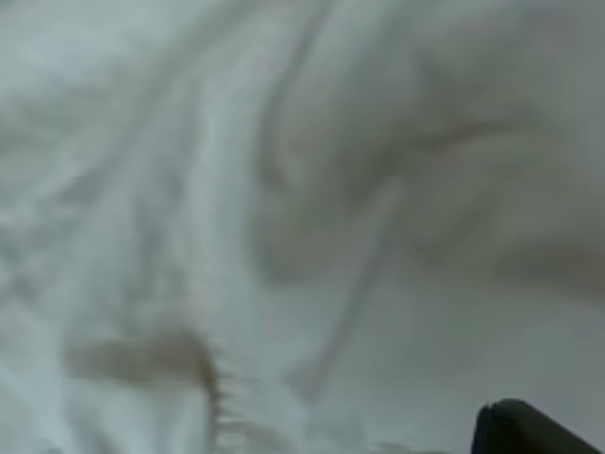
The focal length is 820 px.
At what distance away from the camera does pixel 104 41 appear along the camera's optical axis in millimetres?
276

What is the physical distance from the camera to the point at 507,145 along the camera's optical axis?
0.870 feet

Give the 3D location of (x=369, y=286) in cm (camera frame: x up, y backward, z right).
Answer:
(-1.9, -28.4, 2.1)

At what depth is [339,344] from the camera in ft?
0.96

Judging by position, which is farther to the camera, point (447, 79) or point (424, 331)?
point (424, 331)

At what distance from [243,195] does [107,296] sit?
66 millimetres

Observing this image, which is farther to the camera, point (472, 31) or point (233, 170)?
point (233, 170)

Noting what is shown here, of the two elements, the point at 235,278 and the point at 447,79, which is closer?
the point at 447,79

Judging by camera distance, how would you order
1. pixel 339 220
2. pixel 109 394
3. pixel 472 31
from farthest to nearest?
pixel 109 394 → pixel 339 220 → pixel 472 31

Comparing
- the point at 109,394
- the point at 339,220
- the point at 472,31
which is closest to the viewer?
the point at 472,31

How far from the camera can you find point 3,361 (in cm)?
31.6

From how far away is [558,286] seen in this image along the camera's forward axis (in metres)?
0.28

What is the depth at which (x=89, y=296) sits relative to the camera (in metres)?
0.30

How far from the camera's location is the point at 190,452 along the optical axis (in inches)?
12.31

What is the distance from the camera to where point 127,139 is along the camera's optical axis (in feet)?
0.93

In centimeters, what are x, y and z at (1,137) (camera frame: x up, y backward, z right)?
(3.3, -29.1, -11.2)

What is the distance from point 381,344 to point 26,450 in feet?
0.49

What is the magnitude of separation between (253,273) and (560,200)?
10.3 centimetres

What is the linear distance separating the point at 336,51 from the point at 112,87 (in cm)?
7.9

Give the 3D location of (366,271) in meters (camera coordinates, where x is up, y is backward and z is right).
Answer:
(-0.014, -0.283, 0.021)

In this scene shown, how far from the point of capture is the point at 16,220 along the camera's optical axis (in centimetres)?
29.9

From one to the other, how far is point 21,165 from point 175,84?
6.8cm

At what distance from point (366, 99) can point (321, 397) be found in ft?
0.35
